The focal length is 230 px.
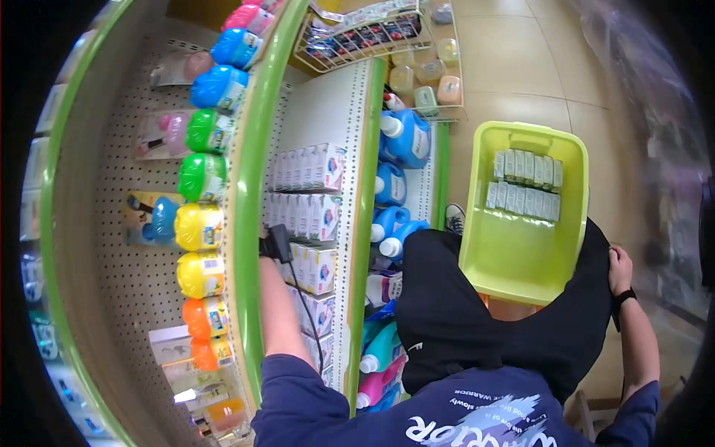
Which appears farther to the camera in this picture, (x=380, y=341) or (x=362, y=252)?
(x=380, y=341)

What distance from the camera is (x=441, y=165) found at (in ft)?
2.585

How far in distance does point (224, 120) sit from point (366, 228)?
1.163 ft

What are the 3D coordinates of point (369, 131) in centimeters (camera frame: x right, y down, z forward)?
(0.0, -23.2, 48.4)

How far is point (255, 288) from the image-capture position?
0.266 meters

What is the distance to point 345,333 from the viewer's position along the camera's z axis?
521 mm

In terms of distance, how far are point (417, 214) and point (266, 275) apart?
0.603m

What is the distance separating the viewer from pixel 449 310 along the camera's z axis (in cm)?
39.7

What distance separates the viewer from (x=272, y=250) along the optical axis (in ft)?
1.235

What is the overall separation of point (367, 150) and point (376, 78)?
0.193 m

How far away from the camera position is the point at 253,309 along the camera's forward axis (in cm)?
26.9

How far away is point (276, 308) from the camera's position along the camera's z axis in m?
0.324

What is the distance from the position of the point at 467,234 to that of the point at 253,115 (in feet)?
1.939

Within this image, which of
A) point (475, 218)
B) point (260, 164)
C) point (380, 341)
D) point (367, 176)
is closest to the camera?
point (260, 164)

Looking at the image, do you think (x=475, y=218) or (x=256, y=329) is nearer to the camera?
(x=256, y=329)

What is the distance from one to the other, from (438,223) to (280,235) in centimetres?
57.7

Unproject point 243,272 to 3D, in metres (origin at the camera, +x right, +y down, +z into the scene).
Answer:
(-0.162, 0.049, 0.258)

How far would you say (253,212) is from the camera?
257 mm

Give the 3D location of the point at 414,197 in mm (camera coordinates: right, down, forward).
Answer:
(164, -134, 832)

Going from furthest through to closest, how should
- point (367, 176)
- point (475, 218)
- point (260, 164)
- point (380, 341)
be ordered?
point (475, 218)
point (380, 341)
point (367, 176)
point (260, 164)

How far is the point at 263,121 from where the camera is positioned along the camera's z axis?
250 mm

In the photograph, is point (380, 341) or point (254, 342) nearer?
point (254, 342)

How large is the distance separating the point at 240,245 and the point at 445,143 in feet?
2.569
